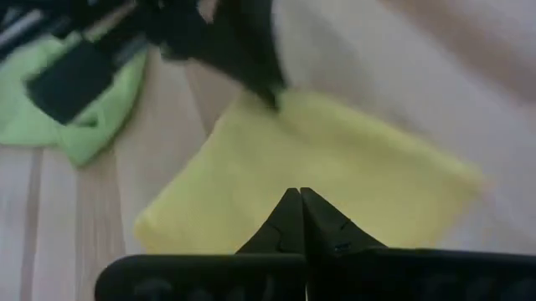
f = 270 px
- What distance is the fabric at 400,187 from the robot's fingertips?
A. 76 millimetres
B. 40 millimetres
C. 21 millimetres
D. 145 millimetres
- A. 76 millimetres
